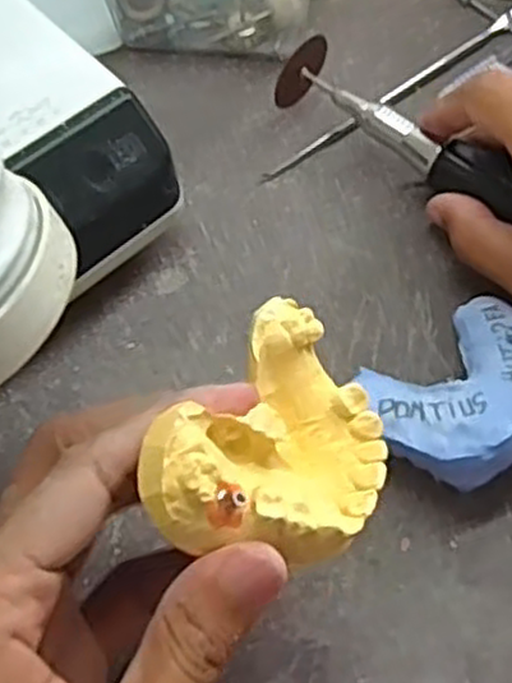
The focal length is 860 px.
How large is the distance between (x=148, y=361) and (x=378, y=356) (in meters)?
0.08

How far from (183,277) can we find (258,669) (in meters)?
0.13

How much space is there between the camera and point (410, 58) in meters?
0.37

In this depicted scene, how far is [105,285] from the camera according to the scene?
0.32m

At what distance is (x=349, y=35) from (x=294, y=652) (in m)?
0.26

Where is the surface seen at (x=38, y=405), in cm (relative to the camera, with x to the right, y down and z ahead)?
(-7.5, 2.1, 30.4)

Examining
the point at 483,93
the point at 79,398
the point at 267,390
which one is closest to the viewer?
the point at 267,390

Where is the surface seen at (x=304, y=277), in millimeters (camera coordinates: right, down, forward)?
(18, -25, 323)

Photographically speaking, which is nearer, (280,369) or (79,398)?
(280,369)

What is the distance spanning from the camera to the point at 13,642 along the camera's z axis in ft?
0.63

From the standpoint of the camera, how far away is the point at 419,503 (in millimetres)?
287

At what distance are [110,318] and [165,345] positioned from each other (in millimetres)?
24

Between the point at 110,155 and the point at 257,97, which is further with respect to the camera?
the point at 257,97

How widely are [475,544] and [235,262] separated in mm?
129

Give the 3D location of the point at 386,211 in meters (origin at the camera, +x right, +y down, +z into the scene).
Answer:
(0.052, -0.052, 0.334)

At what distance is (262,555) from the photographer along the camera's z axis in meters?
0.20

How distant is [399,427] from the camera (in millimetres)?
270

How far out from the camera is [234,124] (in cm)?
35.4

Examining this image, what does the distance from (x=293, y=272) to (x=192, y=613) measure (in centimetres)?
15.3

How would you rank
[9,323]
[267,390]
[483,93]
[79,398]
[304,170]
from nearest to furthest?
1. [9,323]
2. [267,390]
3. [483,93]
4. [79,398]
5. [304,170]

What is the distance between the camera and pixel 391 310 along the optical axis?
31.6 cm

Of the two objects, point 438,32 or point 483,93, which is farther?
point 438,32

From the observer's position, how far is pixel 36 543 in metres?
0.20
